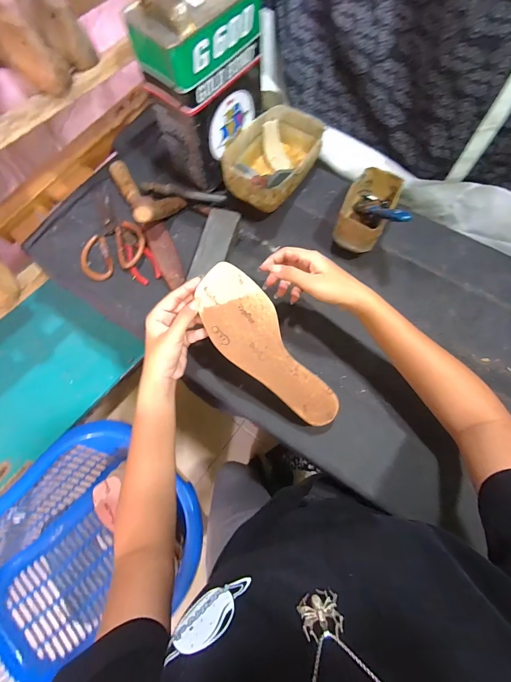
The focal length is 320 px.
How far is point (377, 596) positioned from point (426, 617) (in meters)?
0.030

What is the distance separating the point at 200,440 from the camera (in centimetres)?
121.8

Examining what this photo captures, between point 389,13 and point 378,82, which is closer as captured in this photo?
point 389,13

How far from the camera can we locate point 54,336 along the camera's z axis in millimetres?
801

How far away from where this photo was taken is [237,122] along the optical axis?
1.739ft

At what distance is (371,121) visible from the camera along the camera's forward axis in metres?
0.652

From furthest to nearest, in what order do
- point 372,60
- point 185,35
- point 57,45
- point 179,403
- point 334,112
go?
point 179,403
point 334,112
point 372,60
point 57,45
point 185,35

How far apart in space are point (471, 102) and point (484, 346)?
1.306ft

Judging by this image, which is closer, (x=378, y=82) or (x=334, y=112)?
(x=378, y=82)

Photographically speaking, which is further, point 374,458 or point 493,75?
point 493,75

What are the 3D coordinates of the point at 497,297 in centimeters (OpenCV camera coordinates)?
(38.8, -6.9, 50.6)

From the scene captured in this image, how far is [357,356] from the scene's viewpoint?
48.1 cm

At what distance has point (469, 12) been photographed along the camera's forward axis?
0.447 metres

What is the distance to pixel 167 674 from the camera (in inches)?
7.93

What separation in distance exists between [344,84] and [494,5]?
27.1 centimetres

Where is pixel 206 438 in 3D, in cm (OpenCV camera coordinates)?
(-19.0, 37.4, 121.8)

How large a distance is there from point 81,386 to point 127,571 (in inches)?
19.92

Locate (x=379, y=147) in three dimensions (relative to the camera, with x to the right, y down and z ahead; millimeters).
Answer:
(267, -417, 682)

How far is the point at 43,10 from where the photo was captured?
41.2 cm

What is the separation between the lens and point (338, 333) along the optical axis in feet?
1.604

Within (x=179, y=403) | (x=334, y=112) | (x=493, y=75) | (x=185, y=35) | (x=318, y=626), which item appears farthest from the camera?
(x=179, y=403)

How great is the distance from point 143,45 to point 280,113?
0.831 feet

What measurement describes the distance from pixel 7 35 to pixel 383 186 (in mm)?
559
